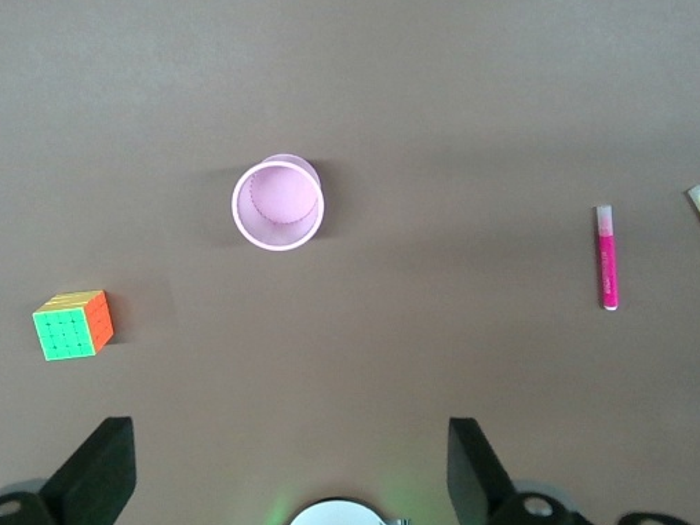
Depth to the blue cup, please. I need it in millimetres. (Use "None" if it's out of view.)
None
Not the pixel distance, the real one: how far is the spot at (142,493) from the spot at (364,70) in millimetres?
620
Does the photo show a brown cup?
no
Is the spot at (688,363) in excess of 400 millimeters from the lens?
yes
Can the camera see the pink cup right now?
yes
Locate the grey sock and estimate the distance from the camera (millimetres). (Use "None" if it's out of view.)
None
